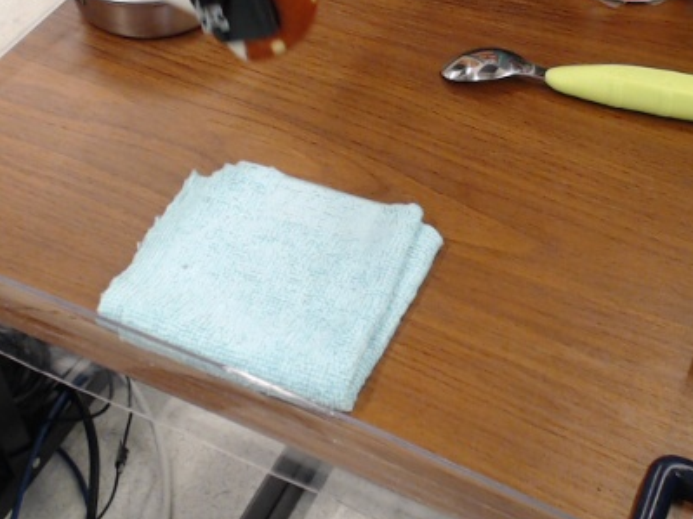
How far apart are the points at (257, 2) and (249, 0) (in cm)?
0.4
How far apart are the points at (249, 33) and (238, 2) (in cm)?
1.7
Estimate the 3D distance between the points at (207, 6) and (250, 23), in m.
0.045
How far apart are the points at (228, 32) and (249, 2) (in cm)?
1.9
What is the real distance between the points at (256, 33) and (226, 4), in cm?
4.4
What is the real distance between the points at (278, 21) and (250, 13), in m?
0.012
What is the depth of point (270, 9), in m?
0.421
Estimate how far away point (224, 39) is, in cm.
43.3
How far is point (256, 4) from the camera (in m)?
0.414
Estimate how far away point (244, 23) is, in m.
0.433
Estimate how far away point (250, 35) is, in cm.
43.9
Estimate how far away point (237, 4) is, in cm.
42.5
